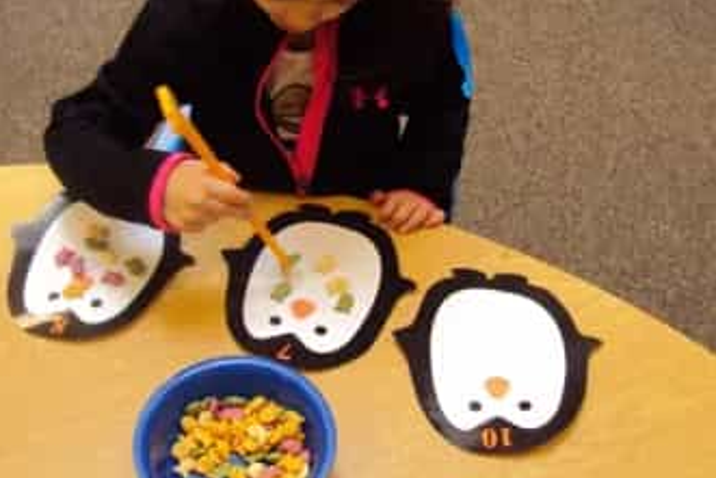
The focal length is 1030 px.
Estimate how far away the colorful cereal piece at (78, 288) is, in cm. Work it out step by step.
Edges: (86, 277), (67, 298)
True size ≈ 2.1 cm
Size in the image = √((86 − 67)² + (298 − 277)²) = 28 px
Depth = focal length × true size ÷ size in the image = 1030 × 2.1 ÷ 28 = 77.2 cm
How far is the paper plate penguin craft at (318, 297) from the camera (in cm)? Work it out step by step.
Edges: (226, 287), (414, 287)
True size ≈ 13.8 cm
Size in the image = 414 − 226 = 188 px
Depth = focal length × true size ÷ size in the image = 1030 × 13.8 ÷ 188 = 75.6 cm
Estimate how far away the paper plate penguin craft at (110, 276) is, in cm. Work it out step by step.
Edges: (10, 261), (192, 260)
True size ≈ 13.3 cm
Size in the image = √((192 − 10)² + (261 − 260)²) = 182 px
Depth = focal length × true size ÷ size in the image = 1030 × 13.3 ÷ 182 = 75.3 cm
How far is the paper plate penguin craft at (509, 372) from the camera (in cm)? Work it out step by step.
Edges: (395, 340), (600, 340)
True size ≈ 14.3 cm
Size in the image = 600 − 395 = 205 px
Depth = focal length × true size ÷ size in the image = 1030 × 14.3 ÷ 205 = 71.8 cm
